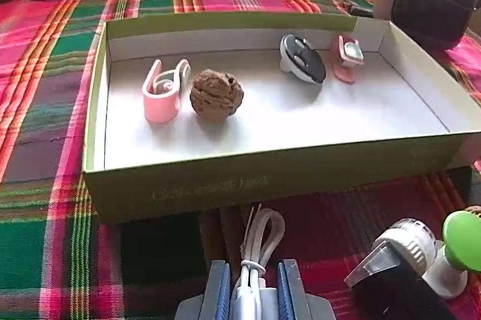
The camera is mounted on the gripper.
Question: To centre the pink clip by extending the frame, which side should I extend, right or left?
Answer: left

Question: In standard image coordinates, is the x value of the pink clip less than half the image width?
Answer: yes

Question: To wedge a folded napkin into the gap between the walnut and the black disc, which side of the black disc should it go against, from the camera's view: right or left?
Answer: left

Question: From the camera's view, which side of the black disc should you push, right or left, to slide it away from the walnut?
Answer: left

